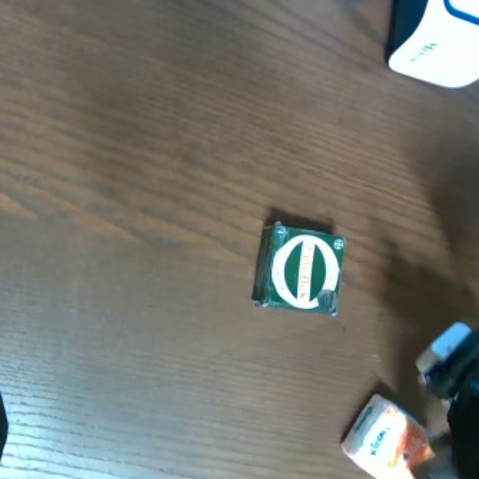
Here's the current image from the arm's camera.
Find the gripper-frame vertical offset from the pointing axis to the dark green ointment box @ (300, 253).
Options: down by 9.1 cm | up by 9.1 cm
down by 9.1 cm
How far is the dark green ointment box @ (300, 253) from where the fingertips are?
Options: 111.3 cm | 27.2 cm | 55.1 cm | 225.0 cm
27.2 cm
